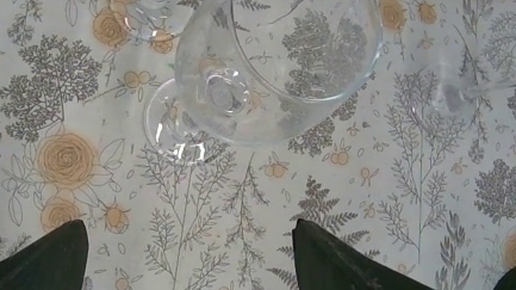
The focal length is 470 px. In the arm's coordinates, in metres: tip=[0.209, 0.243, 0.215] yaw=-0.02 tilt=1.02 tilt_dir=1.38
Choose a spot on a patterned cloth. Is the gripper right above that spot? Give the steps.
Patterned cloth: at (24, 141)
Going straight down, the gripper lands at: (118, 230)
Offset right in the image ≈ -0.068 m
Offset up in the image ≈ 0.062 m
Image right, in the arm's axes = (cos(yaw), sin(yaw)) = (cos(-0.02), sin(-0.02)) = (1.000, -0.020)
Image up, in the arm's axes = (-sin(yaw), cos(yaw)) = (0.020, 1.000)
Move = offset right × image right + offset up × image up = -0.068 × (1.000, -0.020) + 0.062 × (0.020, 1.000) = (-0.067, 0.063) m
Goal = tip + move = (0.209, 0.243) + (-0.067, 0.063) = (0.142, 0.306) m
Distance to move = √((-0.067)² + 0.063²) = 0.092 m
Lined up (within 0.02 m)? 0.092 ≥ 0.02, so no
